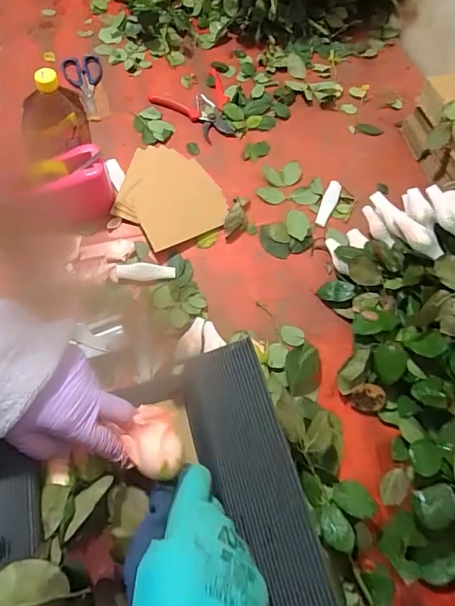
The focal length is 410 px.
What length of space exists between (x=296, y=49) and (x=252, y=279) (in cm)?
53.5

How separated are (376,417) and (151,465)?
345 millimetres

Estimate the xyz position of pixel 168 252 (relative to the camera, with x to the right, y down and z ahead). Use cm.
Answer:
(-9.1, -8.1, 61.9)

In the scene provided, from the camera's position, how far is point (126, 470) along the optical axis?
1.298 feet

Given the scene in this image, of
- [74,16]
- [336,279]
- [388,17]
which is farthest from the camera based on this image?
[388,17]

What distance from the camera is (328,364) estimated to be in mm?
617

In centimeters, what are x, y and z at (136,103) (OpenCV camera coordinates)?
(-17.1, -38.0, 69.6)

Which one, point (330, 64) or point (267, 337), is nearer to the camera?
point (267, 337)

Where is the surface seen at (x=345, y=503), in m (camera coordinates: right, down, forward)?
(0.116, 0.195, 0.519)

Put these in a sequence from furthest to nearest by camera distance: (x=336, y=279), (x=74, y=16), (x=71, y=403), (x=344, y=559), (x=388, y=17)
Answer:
1. (x=388, y=17)
2. (x=74, y=16)
3. (x=336, y=279)
4. (x=344, y=559)
5. (x=71, y=403)

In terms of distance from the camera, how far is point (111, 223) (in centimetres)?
61.4

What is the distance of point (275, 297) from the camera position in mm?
635

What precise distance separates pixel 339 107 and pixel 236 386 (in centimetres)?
62.8

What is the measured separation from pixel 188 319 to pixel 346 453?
25.0 cm

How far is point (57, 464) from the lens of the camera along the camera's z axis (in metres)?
0.39

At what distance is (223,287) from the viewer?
2.058 ft

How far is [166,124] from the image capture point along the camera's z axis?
2.258ft

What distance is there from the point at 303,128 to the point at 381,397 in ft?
1.51

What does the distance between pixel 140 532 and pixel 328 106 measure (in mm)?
737

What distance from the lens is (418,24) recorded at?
0.80 meters

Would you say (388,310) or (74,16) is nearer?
(388,310)

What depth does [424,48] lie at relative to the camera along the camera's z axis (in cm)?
80.0
